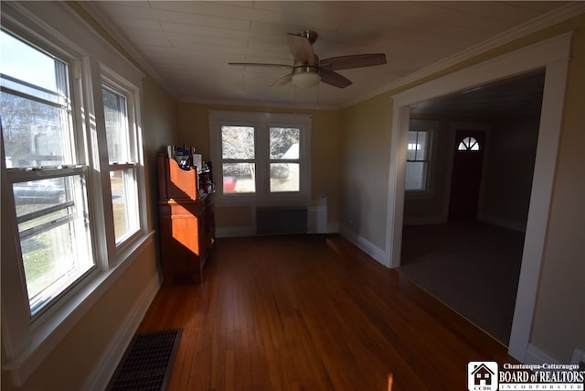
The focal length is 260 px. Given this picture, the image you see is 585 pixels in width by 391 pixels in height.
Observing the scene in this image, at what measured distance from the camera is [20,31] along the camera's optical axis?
3.78ft

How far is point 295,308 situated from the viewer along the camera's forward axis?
2494mm

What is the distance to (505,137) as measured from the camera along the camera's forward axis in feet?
18.0

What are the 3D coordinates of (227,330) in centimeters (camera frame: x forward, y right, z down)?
(217, -55, 112)

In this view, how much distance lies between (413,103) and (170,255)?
3.20 metres

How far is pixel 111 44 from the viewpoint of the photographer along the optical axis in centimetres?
190

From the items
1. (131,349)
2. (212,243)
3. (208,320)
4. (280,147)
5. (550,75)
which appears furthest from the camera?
(280,147)

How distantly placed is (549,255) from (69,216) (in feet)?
9.88

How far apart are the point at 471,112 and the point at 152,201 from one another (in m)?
5.70

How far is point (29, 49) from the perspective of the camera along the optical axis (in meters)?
1.23

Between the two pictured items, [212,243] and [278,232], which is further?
[278,232]

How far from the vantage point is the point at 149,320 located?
229 cm

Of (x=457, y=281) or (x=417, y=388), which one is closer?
(x=417, y=388)

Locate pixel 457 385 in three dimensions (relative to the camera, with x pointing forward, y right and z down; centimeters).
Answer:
(166, 105, 122)

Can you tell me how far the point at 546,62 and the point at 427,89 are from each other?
1059 mm

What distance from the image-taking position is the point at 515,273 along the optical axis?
10.6 ft

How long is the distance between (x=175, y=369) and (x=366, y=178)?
3245 millimetres

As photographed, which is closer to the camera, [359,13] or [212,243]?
[359,13]

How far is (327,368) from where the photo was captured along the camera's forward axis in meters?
1.79

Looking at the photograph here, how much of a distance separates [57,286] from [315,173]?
3.91 meters

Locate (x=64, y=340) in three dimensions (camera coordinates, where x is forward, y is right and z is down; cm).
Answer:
(130, -115, 73)

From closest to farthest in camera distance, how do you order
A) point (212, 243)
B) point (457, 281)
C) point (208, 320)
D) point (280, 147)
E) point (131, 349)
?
point (131, 349) → point (208, 320) → point (457, 281) → point (212, 243) → point (280, 147)

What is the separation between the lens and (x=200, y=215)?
117 inches
